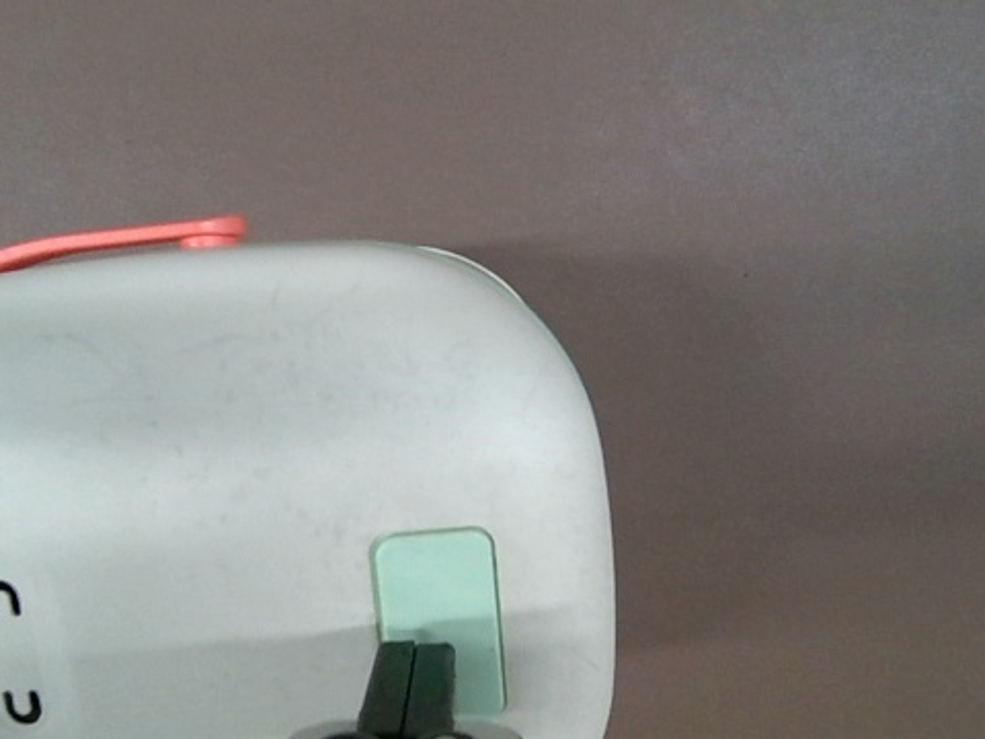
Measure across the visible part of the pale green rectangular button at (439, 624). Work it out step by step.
Physical span ≈ 2.5 cm
Edges: (378, 630), (498, 620)
Apparent span = √((498 - 378)² + (630 - 620)²) = 120 px
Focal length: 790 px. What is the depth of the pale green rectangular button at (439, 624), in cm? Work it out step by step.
Distance = focal length · physical span / apparent span = 790 · 2.5 / 120 = 16.5 cm
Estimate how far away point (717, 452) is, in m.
0.342
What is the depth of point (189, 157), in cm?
32.6
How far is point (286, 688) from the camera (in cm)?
16.9
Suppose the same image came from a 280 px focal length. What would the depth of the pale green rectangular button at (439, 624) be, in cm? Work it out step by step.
Distance = focal length · physical span / apparent span = 280 · 2.5 / 120 = 5.8 cm
